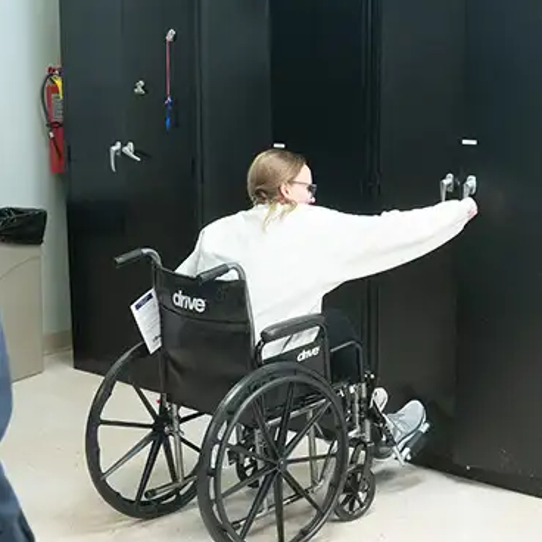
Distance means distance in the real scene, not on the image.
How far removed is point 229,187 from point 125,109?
64 cm

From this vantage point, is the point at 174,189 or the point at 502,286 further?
the point at 174,189

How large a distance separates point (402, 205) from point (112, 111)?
1.57 metres

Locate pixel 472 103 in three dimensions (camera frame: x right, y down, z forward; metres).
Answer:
(0.60, -0.50, 3.86)

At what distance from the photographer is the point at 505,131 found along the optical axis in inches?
149

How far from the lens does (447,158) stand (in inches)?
156

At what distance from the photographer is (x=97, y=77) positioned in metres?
5.25

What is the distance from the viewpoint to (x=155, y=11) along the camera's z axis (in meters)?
4.96

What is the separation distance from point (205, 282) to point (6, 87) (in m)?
2.50

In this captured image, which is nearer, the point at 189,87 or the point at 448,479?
the point at 448,479

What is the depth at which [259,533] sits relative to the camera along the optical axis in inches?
142

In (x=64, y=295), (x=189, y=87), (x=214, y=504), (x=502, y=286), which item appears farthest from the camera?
(x=64, y=295)

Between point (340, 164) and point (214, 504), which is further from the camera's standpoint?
point (340, 164)

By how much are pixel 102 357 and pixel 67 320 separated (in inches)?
21.7

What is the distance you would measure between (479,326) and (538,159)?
548mm

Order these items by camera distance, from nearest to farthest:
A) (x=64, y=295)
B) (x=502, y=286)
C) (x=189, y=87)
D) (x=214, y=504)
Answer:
(x=214, y=504)
(x=502, y=286)
(x=189, y=87)
(x=64, y=295)

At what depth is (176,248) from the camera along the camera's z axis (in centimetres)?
501

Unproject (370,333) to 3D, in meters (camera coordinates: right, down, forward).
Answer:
(0.33, 0.21, 4.23)

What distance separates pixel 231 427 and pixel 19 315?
228 cm

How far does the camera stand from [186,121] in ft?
16.0

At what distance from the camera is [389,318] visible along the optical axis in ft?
13.7

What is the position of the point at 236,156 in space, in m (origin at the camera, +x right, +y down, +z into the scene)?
(-0.12, -0.41, 4.71)

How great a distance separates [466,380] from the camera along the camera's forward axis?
3975 mm
